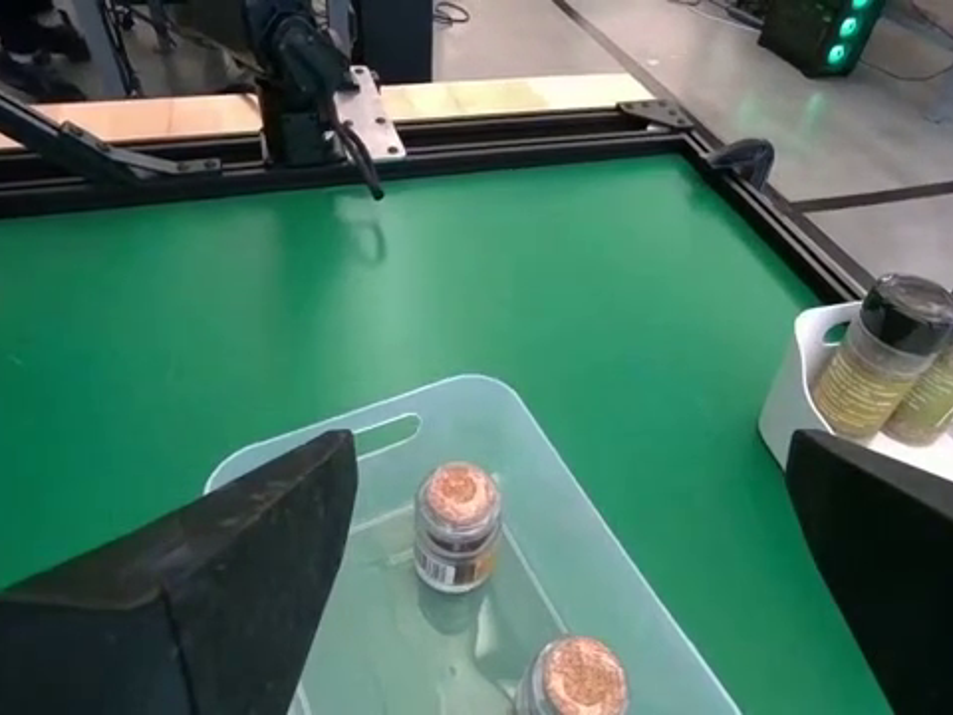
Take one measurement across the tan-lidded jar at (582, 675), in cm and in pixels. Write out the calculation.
Real span ≈ 3.9 cm
Edge pixels: (525, 675), (626, 675)
Span in the image = 626 - 525 = 101 px
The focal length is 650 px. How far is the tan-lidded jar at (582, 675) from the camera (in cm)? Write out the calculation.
Depth = focal length · real span / span in the image = 650 · 3.9 / 101 = 25.1 cm
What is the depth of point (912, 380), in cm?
35.3
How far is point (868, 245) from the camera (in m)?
2.152
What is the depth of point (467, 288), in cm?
47.8
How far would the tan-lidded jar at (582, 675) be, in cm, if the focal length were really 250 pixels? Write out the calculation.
Depth = focal length · real span / span in the image = 250 · 3.9 / 101 = 9.7 cm
